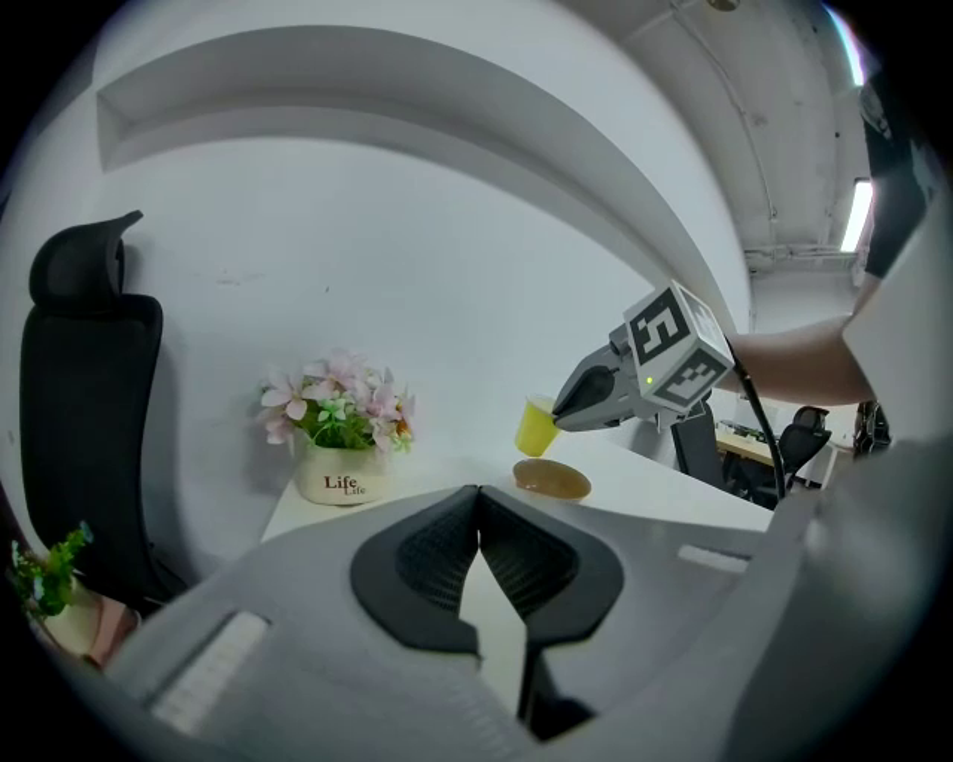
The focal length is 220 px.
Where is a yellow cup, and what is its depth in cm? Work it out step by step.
Location: (536, 427)
Edge pixels: (520, 422), (559, 433)
Apparent size = √((559 − 520)² + (433 − 422)²) = 41 px
Physical size ≈ 5.4 cm
Depth = focal length × physical size ÷ apparent size = 220 × 5.4 ÷ 41 = 29.0 cm
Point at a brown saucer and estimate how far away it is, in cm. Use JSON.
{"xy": [551, 479], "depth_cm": 31.5}
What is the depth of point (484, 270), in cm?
40.4
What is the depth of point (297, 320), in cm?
28.9
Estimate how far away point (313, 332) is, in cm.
30.3
